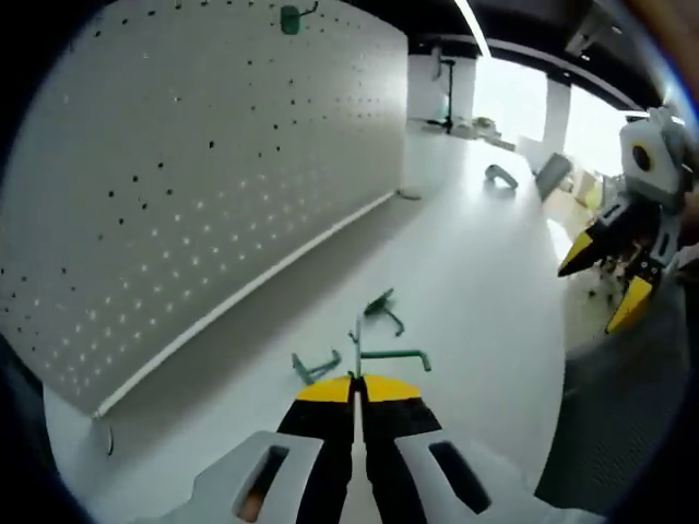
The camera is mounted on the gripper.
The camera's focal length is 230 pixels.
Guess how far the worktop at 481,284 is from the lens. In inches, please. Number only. 10.8
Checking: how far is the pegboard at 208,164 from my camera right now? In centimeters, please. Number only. 16.8
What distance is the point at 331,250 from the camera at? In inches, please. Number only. 13.1
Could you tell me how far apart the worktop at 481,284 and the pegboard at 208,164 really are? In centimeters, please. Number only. 34.1
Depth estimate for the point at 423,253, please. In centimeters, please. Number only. 32.4
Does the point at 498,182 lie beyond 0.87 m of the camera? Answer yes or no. no
